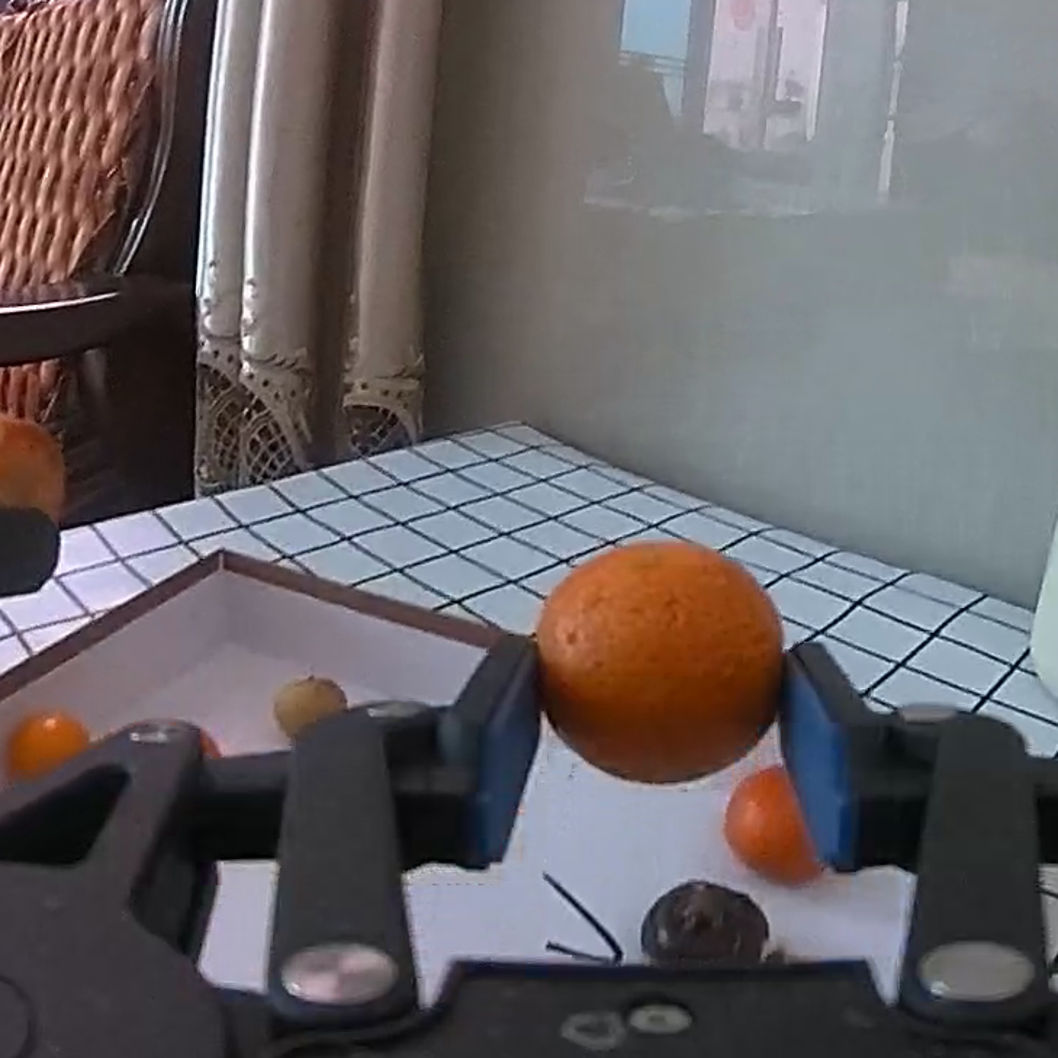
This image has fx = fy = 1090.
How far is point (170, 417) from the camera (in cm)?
89.0
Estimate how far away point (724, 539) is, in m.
0.651
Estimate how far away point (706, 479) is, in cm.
73.4
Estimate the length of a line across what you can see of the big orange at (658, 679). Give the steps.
True size: about 3.3 cm
Edges: (658, 543), (658, 782)
Size in the image = 782 - 543 = 239 px
